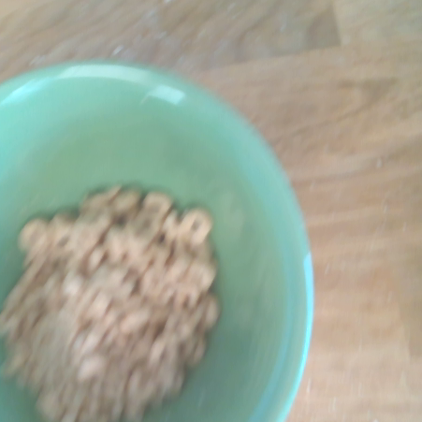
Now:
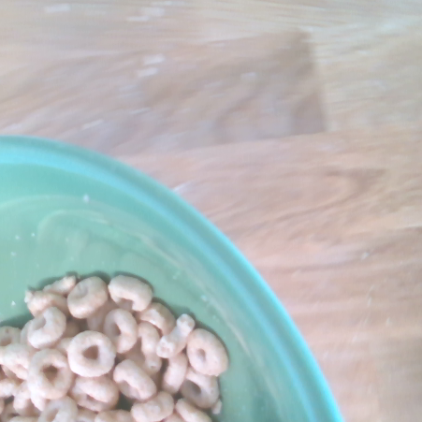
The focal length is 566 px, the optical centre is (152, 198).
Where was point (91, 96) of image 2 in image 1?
[113, 25]
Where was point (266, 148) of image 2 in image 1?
[281, 65]
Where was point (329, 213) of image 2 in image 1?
[344, 124]
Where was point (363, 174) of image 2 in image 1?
[376, 85]
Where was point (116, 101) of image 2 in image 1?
[137, 28]
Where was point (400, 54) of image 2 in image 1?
out of view
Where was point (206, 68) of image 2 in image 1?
out of view
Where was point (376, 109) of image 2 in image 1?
[387, 22]
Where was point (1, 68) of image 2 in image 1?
[29, 3]
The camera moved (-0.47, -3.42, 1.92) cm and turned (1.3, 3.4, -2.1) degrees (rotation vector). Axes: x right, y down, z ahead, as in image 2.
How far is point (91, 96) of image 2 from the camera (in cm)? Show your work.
Match in image 1: (113, 25)
Lens distortion: small
With the camera's turn undone = (113, 25) rotated by (-1.3, -3.4, 2.1) degrees = (86, 36)
Shift in y = 36 - 96 = -60 px
Pixels from centre = 36 - 198 = -162 px
Depth = (focal length × move down - pixels from centre × move ahead) / shift = (566 × (-3.42) - (-162) × 1.92) / (-60) = (-1935.72 - (-311.04)) / (-60) = -1624.68 / (-60) = 27.1 cm
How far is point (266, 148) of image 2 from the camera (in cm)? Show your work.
Match in image 1: (281, 65)
Lens distortion: small
With the camera's turn undone = (281, 65) rotated by (-1.3, -3.4, 2.1) degrees = (250, 84)
Shift in y = 84 - 148 = -64 px
Pixels from centre = 84 - 198 = -114 px
Depth = (focal length × move down - pixels from centre × move ahead) / shift = (566 × (-3.42) - (-114) × 1.92) / (-64) = (-1935.72 - (-218.88)) / (-64) = -1716.84 / (-64) = 26.8 cm
